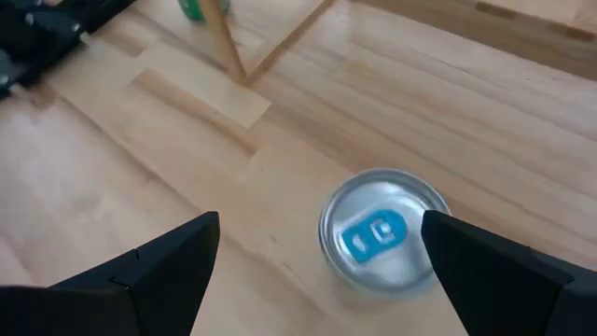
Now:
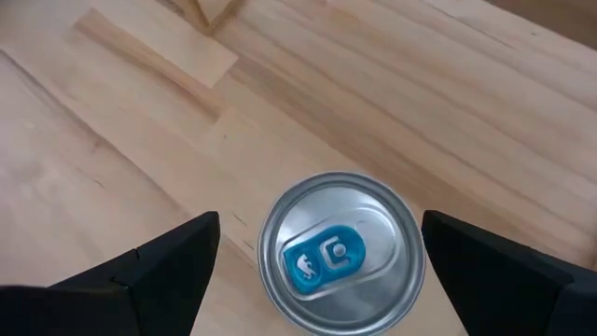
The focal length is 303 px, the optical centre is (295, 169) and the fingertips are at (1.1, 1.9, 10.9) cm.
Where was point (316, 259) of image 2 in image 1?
[367, 236]
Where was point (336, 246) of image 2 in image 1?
[383, 225]
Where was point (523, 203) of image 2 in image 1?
[543, 224]
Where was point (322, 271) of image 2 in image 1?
[373, 243]
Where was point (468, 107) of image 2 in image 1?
[479, 140]
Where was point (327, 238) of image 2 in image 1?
[375, 219]
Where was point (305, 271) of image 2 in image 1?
[359, 245]
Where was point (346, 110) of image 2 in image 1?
[368, 144]
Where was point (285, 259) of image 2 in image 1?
[342, 237]
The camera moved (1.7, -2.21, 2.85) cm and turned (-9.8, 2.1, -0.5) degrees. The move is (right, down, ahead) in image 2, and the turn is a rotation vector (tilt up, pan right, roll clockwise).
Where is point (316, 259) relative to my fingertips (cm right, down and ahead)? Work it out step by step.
Match in image 1: (367, 236)
Lens distortion: small
With the camera's turn undone = (367, 236) rotated by (9.8, -2.1, 0.5) degrees = (354, 183)
Parallax in y = 183 - 259 = -76 px
Pixels from centre = 183 - 169 = 14 px
Depth = (focal length · move down - pixels from centre · move ahead) / parallax = (303 · (-2.21) - 14 · 2.85) / (-76) = (-669.63 - 39.9) / (-76) = -709.53 / (-76) = 9.3 cm
Right of the camera = (x - centre x) · depth / focal length = (316 - 295) · 9.3 / 303 = 0.6 cm
Down from the camera = (y - centre y) · depth / focal length = (259 - 169) · 9.3 / 303 = 2.8 cm
Offset = (right, down, depth) - fingertips = (0.6, 2.8, 9.3) - (1.1, 1.9, 10.9) = (-0.5, 0.9, -1.6) cm
Between the fingers? yes
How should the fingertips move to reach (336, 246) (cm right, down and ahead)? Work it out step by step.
Match in image 1: (383, 225)
Lens distortion: small
With the camera's turn undone = (383, 225) rotated by (9.8, -2.1, 0.5) degrees = (369, 173)
Parallax in y = 173 - 246 = -73 px
Pixels from centre = 173 - 169 = 4 px
Depth = (focal length · move down - pixels from centre · move ahead) / parallax = (303 · (-2.21) - 4 · 2.85) / (-73) = (-669.63 - 11.4) / (-73) = -681.03 / (-73) = 9.3 cm
Right of the camera = (x - centre x) · depth / focal length = (336 - 295) · 9.3 / 303 = 1.3 cm
Down from the camera = (y - centre y) · depth / focal length = (246 - 169) · 9.3 / 303 = 2.4 cm
Offset = (right, down, depth) - fingertips = (1.3, 2.4, 9.3) - (1.1, 1.9, 10.9) = (0.2, 0.5, -1.6) cm
Between the fingers? yes
